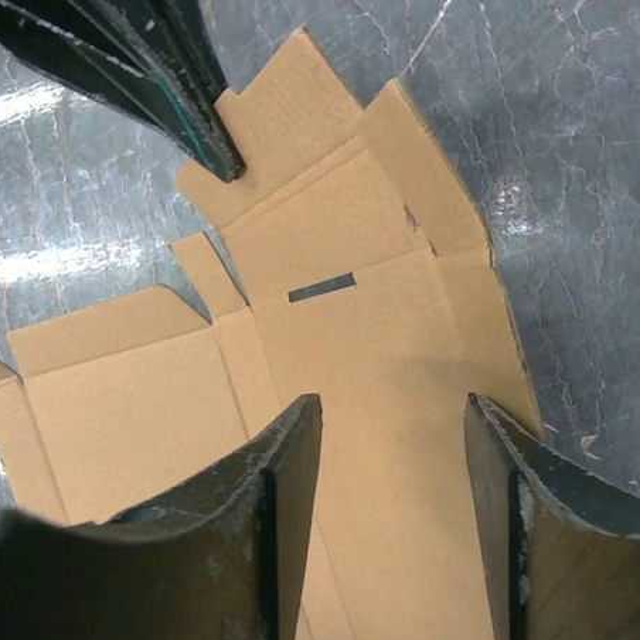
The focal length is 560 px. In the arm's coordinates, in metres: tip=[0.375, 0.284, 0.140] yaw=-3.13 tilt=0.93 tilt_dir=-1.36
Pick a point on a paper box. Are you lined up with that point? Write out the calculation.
Paper box: at (361, 283)
Spot straight below the gripper: (414, 400)
Error right in the image ≈ -0.016 m
Error up in the image ≈ 0.037 m
Image right, in the arm's axes = (cos(yaw), sin(yaw)) = (cos(-3.13), sin(-3.13)) = (-1.000, -0.012)
Image up, in the arm's axes = (-sin(yaw), cos(yaw)) = (0.012, -1.000)
Move = error right × image right + error up × image up = -0.016 × (-1.000, -0.012) + 0.037 × (0.012, -1.000) = (0.016, -0.037) m
Target = tip + move = (0.375, 0.284) + (0.016, -0.037) = (0.391, 0.247) m
Length of the move = √(0.016² + (-0.037)²) = 0.040 m
Lined up (within 0.02 m)? 0.040 ≥ 0.02, so no
